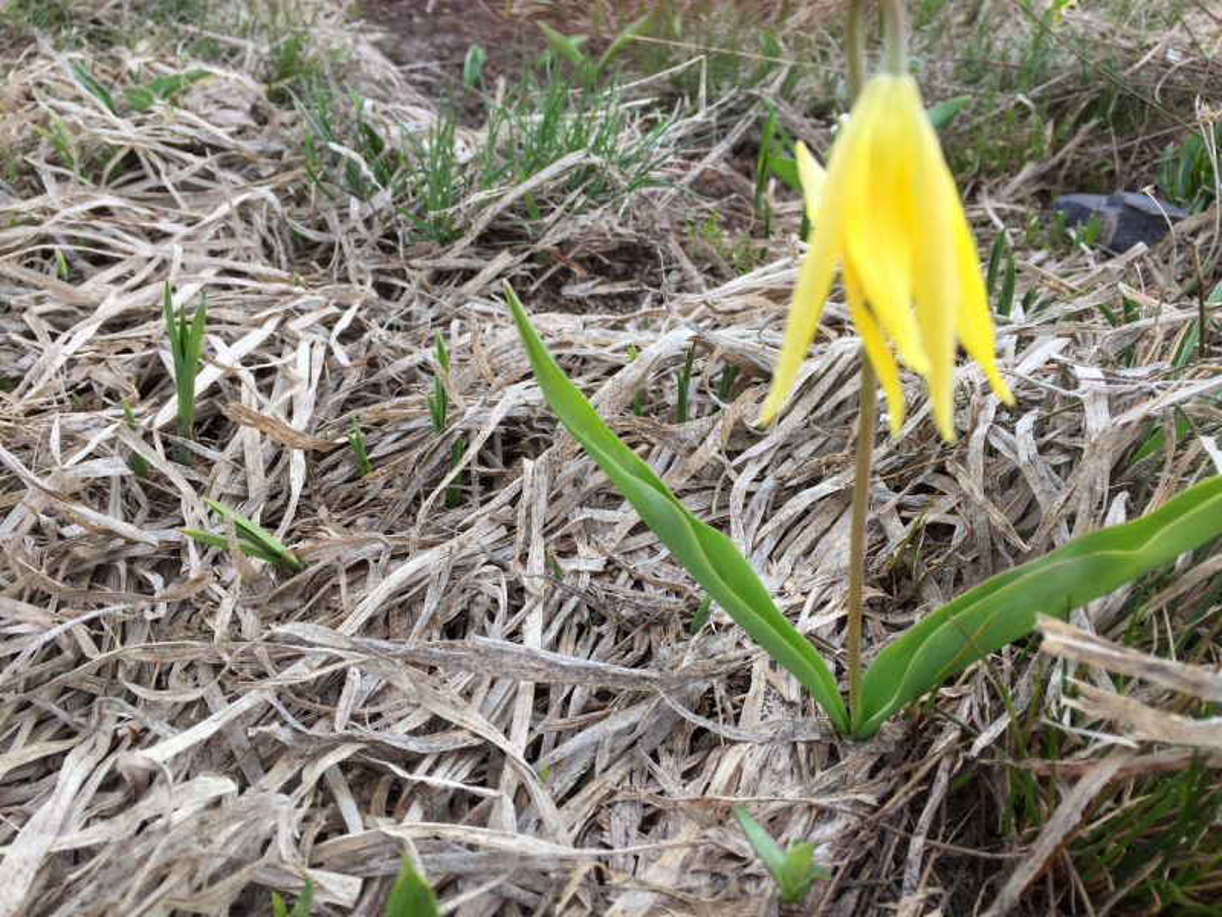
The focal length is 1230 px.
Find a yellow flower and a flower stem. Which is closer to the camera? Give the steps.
Yellow flower: pixel (891, 254), depth ≈ 18.3 cm
Flower stem: pixel (860, 540), depth ≈ 22.4 cm
Depths: 18.3 < 22.4
Closer: yellow flower
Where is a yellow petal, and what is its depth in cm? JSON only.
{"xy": [935, 265], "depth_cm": 18.0}
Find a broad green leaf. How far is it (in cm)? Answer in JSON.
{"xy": [682, 531], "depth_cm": 23.4}
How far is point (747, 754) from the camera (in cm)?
26.6
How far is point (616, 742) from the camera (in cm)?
27.4
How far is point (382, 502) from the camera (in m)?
0.342
